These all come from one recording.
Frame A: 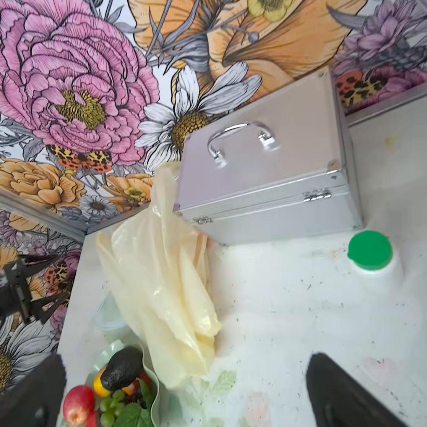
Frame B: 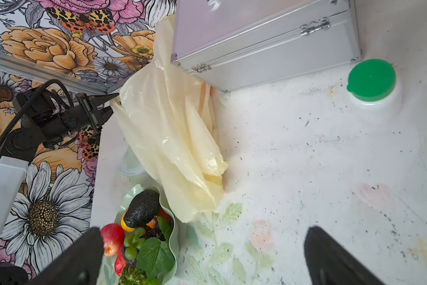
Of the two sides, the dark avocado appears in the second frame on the left.
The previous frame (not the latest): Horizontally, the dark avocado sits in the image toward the left.
